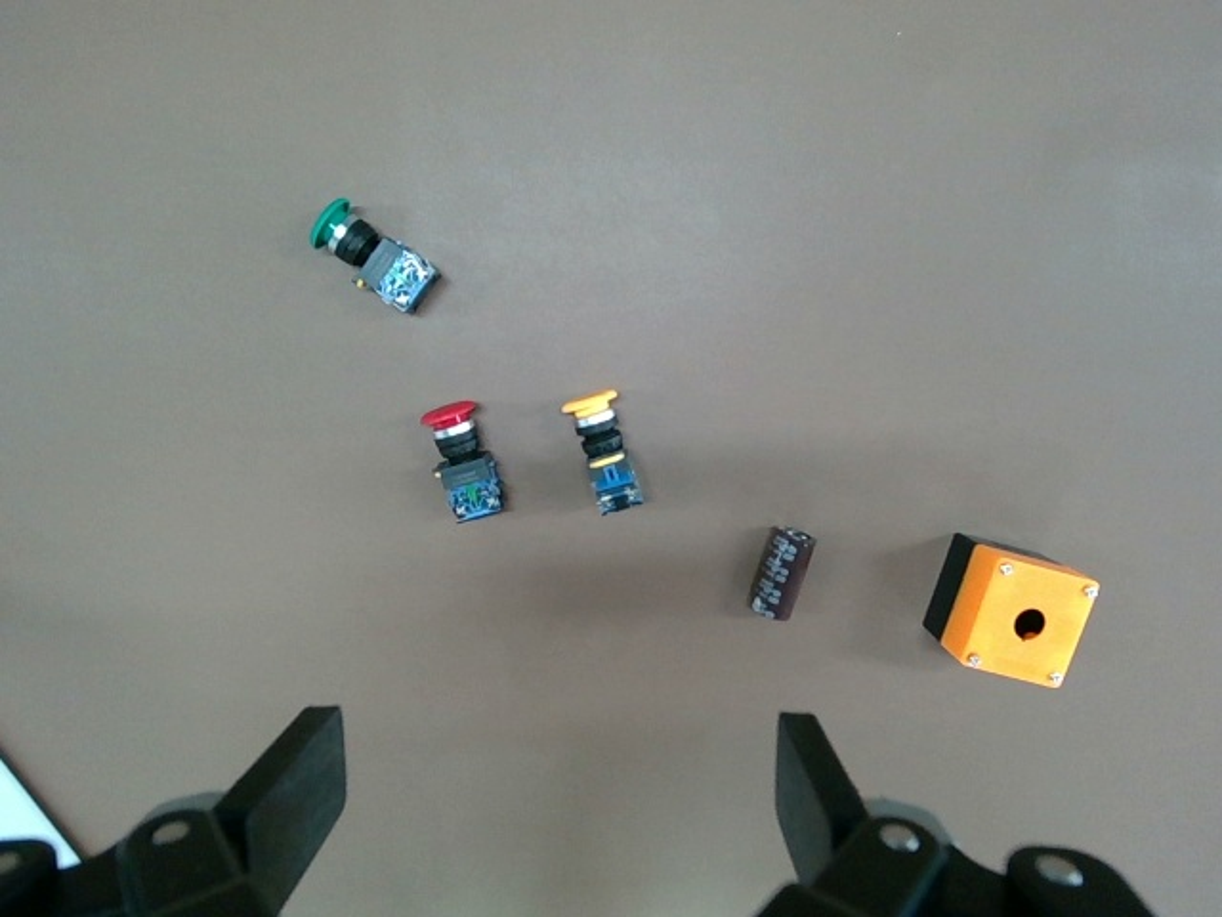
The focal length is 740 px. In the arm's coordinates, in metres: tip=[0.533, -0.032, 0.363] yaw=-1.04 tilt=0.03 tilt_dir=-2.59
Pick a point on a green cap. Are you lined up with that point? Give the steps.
Green cap: at (333, 214)
Where the gripper would land: (594, 479)
Offset right in the picture: about -0.161 m
Offset up in the picture: about 0.172 m
Picture right, in the arm's axes = (cos(yaw), sin(yaw)) = (cos(-1.04), sin(-1.04)) = (0.506, -0.862)
Picture up, in the arm's axes = (-sin(yaw), cos(yaw)) = (0.862, 0.506)
Move = offset right * picture right + offset up * picture up = -0.161 * (0.506, -0.862) + 0.172 * (0.862, 0.506) = (0.067, 0.226) m
New position = tip + move = (0.533, -0.032) + (0.067, 0.226) = (0.600, 0.194) m
Length of the move = sqrt(0.067^2 + 0.226^2) = 0.236 m
Lined up (within 0.02 m)? 0.236 >= 0.02, so no
